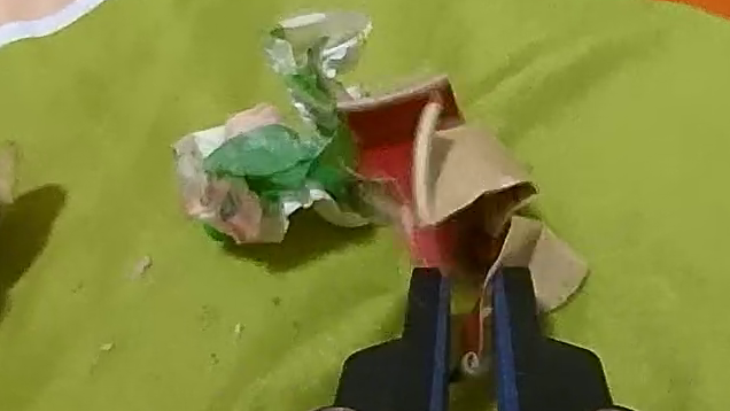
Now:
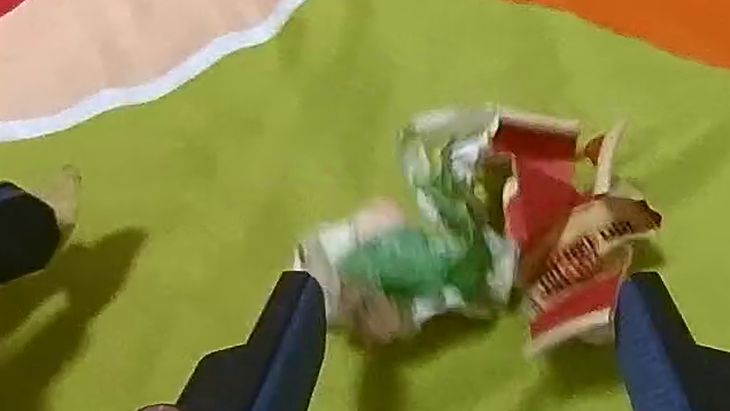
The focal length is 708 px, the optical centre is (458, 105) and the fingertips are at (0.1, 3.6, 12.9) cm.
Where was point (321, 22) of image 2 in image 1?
out of view
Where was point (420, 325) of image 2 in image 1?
[286, 222]
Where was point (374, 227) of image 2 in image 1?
[244, 125]
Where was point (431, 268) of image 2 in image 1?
[292, 158]
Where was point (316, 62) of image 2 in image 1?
out of view
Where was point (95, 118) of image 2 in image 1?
out of view
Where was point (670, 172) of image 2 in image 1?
[552, 87]
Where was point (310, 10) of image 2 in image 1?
out of view
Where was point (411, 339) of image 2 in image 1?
[279, 238]
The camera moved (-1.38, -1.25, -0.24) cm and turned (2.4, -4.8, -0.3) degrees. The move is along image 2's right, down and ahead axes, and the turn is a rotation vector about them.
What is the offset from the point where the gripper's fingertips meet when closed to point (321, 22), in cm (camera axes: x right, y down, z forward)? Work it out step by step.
Same point in image 1: out of view, so can't triangulate
Depth by eye: about 21.4 cm
Right of the camera = (x - centre x) * depth / focal length = (321 - 458) * 21.4 / 708 = -4.1 cm
Down from the camera = (y - centre y) * depth / focal length = (22 - 105) * 21.4 / 708 = -2.5 cm
Offset = (right, down, depth) - fingertips = (-4.1, -2.5, 21.4) - (0.1, 3.6, 12.9) = (-4.2, -6.1, 8.5) cm
Would closing now pinch that exact spot? no
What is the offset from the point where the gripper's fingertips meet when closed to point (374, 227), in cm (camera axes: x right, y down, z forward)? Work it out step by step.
Same point in image 1: (244, 125)
Lens distortion: too large to triangulate
Depth by eye: about 13.7 cm
Right of the camera = (x - centre x) * depth / focal length = (374 - 458) * 13.7 / 708 = -1.6 cm
Down from the camera = (y - centre y) * depth / focal length = (227 - 105) * 13.7 / 708 = 2.4 cm
Offset = (right, down, depth) - fingertips = (-1.6, 2.4, 13.7) - (0.1, 3.6, 12.9) = (-1.7, -1.2, 0.8) cm
Would closing now pinch that exact spot? maybe
